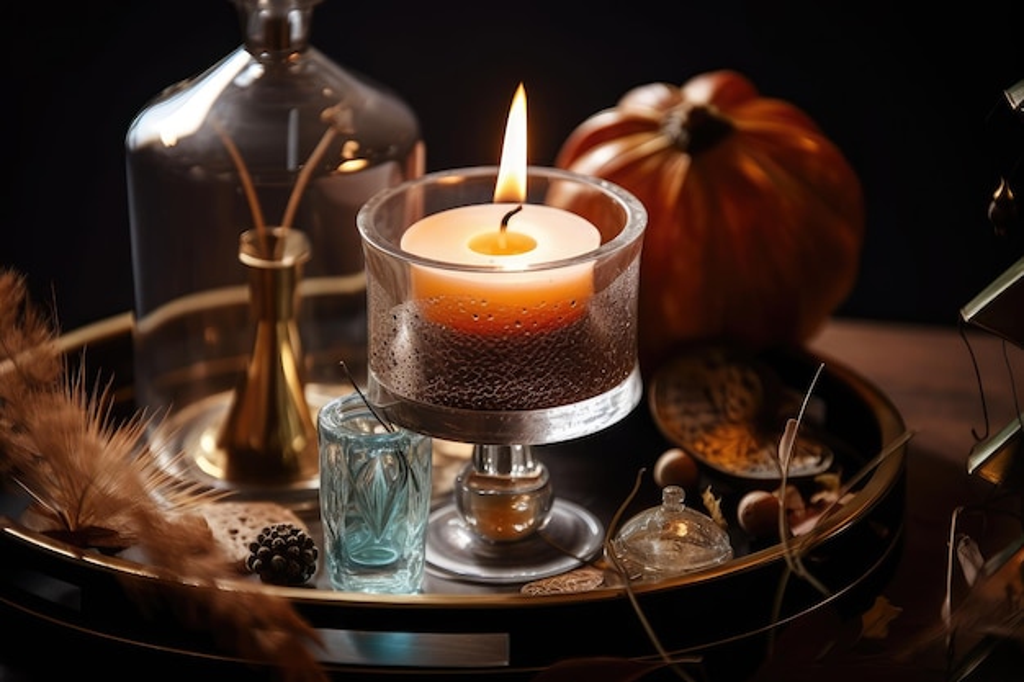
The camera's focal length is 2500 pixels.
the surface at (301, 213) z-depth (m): 1.00
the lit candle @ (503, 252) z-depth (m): 0.86
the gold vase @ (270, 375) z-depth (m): 0.97
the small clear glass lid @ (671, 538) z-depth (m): 0.87
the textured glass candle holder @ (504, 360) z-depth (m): 0.85
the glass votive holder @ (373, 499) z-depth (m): 0.86
